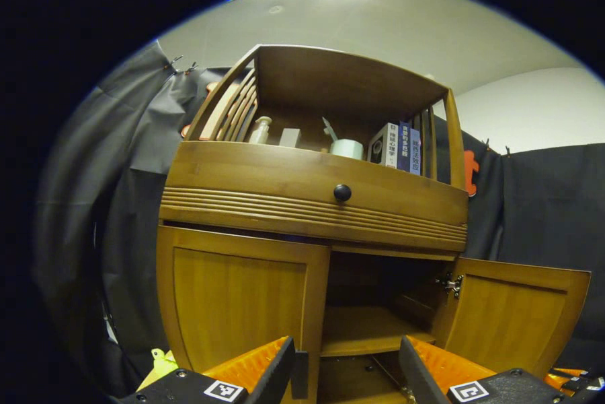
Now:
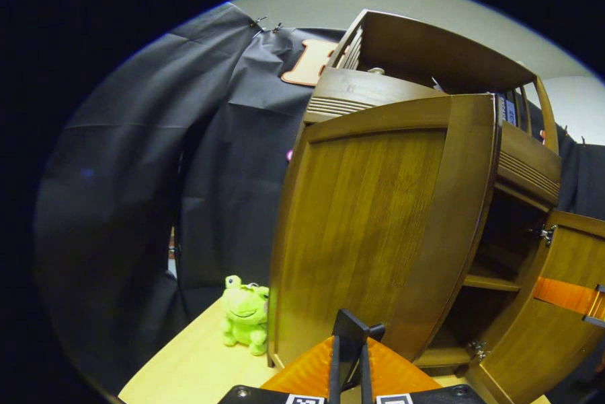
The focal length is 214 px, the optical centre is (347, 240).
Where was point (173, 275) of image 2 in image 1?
[115, 341]
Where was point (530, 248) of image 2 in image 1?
[439, 300]
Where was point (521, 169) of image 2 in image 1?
[407, 225]
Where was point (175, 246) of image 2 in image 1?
[109, 318]
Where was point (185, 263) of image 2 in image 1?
[121, 334]
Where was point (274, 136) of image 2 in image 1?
hidden
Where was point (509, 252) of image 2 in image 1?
[420, 302]
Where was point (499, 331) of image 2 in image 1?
hidden
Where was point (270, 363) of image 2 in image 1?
out of view
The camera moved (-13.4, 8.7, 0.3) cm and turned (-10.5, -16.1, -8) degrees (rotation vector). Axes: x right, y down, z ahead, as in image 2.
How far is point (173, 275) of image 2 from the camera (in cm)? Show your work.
In image 1: (115, 341)
Lens distortion: too large to triangulate
Depth by eye ≈ 56.8 cm
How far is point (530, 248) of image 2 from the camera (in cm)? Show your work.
In image 1: (439, 300)
Lens distortion: too large to triangulate
Depth by eye ≈ 37.7 cm
